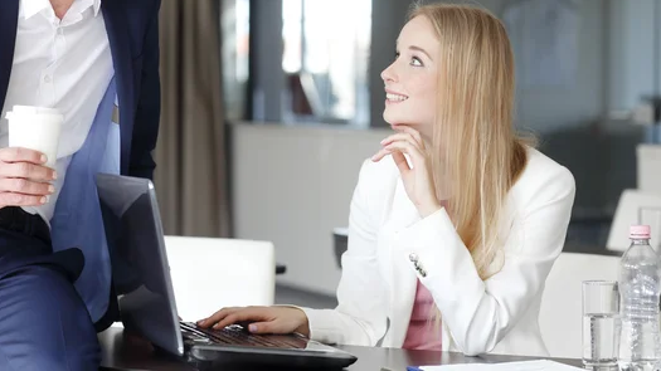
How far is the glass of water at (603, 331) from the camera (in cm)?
288.4
